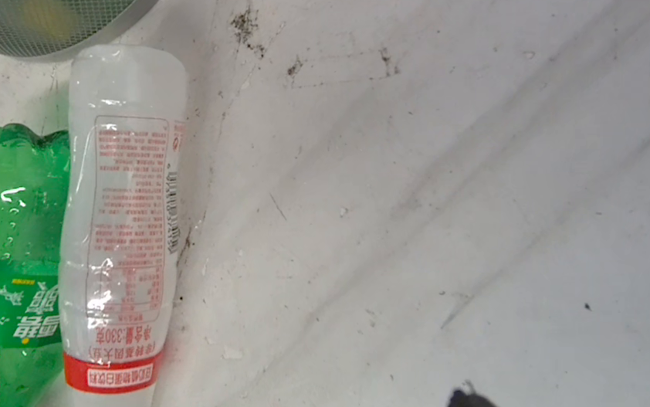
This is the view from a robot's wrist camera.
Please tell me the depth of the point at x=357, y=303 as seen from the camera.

0.246 meters.

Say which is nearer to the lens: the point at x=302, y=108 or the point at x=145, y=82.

The point at x=145, y=82.

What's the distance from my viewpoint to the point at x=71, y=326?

0.220 meters.

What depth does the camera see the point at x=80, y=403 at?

0.226 meters.

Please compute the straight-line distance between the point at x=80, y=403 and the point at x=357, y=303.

0.131 meters.

